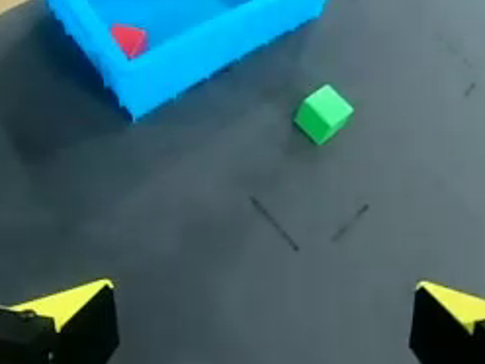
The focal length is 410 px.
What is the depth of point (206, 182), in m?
0.291
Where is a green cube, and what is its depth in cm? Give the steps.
Pixel: (321, 114)
Edge pixels: (304, 133), (341, 95)
Size in the image = sqrt((341 - 304)**2 + (133 - 95)**2) = 53 px
Physical size ~ 4.1 cm
Distance from the camera = focal length * physical size / size in the image = 410 * 4.1 / 53 = 31.7 cm
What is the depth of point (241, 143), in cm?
31.2
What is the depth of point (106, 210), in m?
0.266
